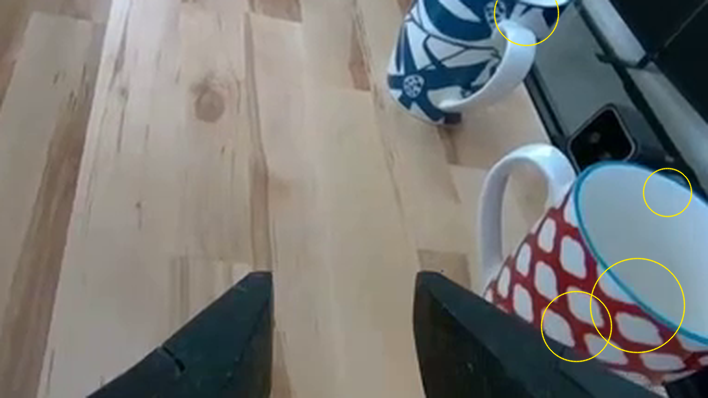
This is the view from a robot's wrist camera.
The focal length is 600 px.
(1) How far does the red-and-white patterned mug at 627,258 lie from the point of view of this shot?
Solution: The distance from the camera to the red-and-white patterned mug at 627,258 is 27.6 cm.
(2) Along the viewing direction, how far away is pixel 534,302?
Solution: Pixel 534,302 lies at roughly 25.2 cm from the camera.
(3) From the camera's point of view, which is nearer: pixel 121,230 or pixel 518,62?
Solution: Pixel 121,230 and pixel 518,62 differ in depth, and the closer of them is pixel 121,230.
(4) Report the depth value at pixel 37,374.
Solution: In this image, the depth of pixel 37,374 is roughly 22.3 cm.
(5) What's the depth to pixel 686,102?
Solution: Looking through the camera, pixel 686,102 is about 220.2 cm away.
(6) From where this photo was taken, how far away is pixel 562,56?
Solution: The estimated depth of pixel 562,56 from the camera is 226.5 cm.
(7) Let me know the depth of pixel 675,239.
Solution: The distance between the camera and pixel 675,239 comes out to 26.9 cm.
